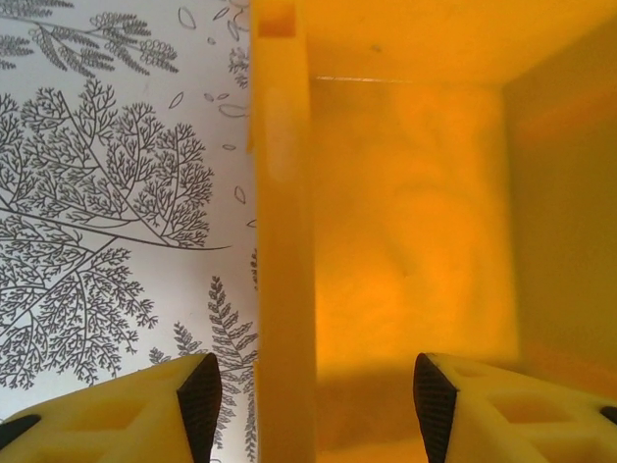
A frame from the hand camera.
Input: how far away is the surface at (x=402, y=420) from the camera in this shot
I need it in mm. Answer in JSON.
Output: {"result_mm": 150}
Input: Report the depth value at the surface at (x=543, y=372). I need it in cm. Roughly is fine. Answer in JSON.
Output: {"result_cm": 15}
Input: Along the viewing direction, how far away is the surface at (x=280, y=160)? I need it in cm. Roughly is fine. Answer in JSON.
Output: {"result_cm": 7}
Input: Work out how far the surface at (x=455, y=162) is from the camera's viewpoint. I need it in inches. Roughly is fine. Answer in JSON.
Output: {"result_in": 6}
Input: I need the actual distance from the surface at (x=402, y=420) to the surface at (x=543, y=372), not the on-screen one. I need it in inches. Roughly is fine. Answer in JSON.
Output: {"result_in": 2}
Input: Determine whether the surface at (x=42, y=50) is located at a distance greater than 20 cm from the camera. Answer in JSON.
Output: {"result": false}
